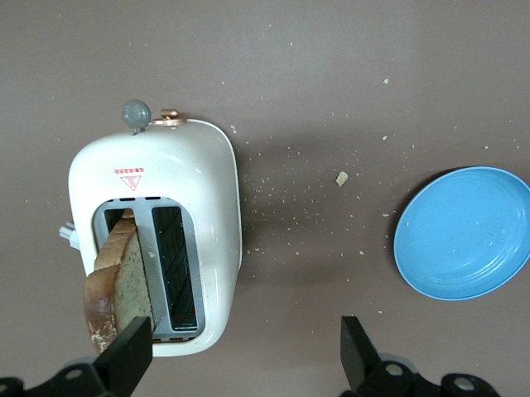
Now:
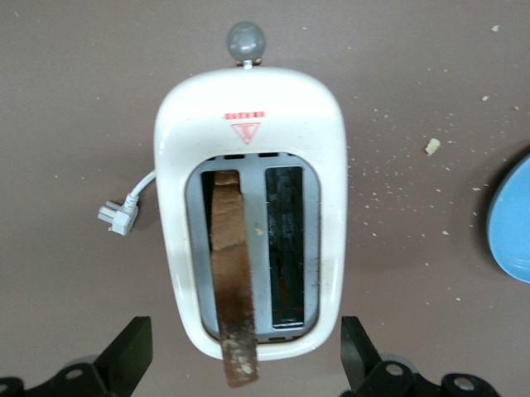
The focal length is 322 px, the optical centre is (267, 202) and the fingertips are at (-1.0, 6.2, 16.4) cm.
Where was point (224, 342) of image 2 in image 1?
[92, 336]
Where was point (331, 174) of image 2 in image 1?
[200, 212]
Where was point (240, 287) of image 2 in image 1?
[102, 298]
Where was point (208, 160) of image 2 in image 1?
[108, 202]
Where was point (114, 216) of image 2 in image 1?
[71, 234]
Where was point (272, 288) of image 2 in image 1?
[170, 298]
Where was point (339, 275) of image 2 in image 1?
[223, 289]
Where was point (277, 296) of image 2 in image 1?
[181, 305]
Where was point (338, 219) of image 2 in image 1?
[210, 246]
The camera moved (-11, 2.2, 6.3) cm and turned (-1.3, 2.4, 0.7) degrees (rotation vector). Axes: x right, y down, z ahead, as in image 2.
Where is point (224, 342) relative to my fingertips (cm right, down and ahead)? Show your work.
In image 1: (92, 336)
Lens distortion: small
With the camera's turn undone = (92, 336) rotated by (1.3, -2.4, -0.7) degrees = (78, 333)
Shift in x = 78 − 224 = -146 px
Pixels from centre = 78 − 267 = -189 px
Depth = (focal length × move right − pixels from centre × move ahead) / shift = (322 × (-11) − (-189) × 6.3) / (-146) = (-3542 − (-1190.7)) / (-146) = -2351.3 / (-146) = 16.1 cm
Right of the camera = (x − centre x) × depth / focal length = (224 − 267) × 16.1 / 322 = -2.2 cm
Down from the camera = (y − centre y) × depth / focal length = (342 − 202) × 16.1 / 322 = 7.0 cm
From the fingertips = (right, down, depth) − fingertips = (-2.2, 7.0, 16.1) − (-1.0, 6.2, 16.4) = (-1.2, 0.8, -0.3) cm
Would the fingertips close on that exact spot? yes
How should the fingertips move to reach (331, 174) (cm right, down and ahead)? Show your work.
In image 1: (200, 212)
Lens distortion: small
With the camera's turn undone = (200, 212) rotated by (1.3, -2.4, -0.7) degrees = (186, 206)
Shift in x = 186 − 331 = -145 px
Pixels from centre = 186 − 267 = -81 px
Depth = (focal length × move right − pixels from centre × move ahead) / shift = (322 × (-11) − (-81) × 6.3) / (-145) = (-3542 − (-510.3)) / (-145) = -3031.7 / (-145) = 20.9 cm
Right of the camera = (x − centre x) × depth / focal length = (331 − 267) × 20.9 / 322 = 4.2 cm
Down from the camera = (y − centre y) × depth / focal length = (174 − 202) × 20.9 / 322 = -1.8 cm
From the fingertips = (right, down, depth) − fingertips = (4.2, -1.8, 20.9) − (-1.0, 6.2, 16.4) = (5.2, -8.0, 4.5) cm
Would the fingertips close on that exact spot? no
